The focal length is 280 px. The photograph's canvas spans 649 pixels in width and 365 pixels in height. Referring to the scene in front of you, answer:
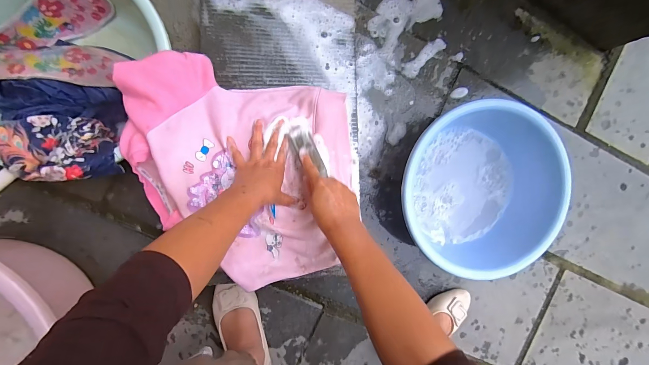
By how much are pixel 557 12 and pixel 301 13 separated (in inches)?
24.54

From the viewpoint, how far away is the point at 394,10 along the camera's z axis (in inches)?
25.00

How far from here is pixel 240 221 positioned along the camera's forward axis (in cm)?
38.1

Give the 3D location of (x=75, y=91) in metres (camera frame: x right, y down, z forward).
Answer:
(-0.420, -0.154, 0.473)

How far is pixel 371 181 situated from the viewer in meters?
0.643

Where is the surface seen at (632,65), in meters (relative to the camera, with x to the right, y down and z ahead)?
(0.808, -0.308, 0.737)

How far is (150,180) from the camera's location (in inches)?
19.59

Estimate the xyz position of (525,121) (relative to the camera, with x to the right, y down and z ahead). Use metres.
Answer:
(0.412, -0.124, 0.575)

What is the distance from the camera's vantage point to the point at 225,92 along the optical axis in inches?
20.15

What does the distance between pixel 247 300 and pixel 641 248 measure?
1.071m

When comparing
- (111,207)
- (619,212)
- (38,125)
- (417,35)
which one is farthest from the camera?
(619,212)

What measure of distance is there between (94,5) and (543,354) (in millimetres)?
1304

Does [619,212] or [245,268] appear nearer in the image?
[245,268]

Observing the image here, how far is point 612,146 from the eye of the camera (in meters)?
0.751

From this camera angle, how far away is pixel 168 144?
0.474 metres

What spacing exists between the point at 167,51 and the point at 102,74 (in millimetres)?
127

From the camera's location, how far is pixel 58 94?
46.3 centimetres

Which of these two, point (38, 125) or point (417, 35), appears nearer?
point (38, 125)

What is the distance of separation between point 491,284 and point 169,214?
756 mm

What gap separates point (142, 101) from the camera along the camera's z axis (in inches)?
17.94

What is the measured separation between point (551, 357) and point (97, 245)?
1.149 meters

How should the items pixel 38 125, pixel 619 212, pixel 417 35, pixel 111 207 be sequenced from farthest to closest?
pixel 619 212 > pixel 417 35 > pixel 111 207 > pixel 38 125

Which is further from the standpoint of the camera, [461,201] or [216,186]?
[461,201]
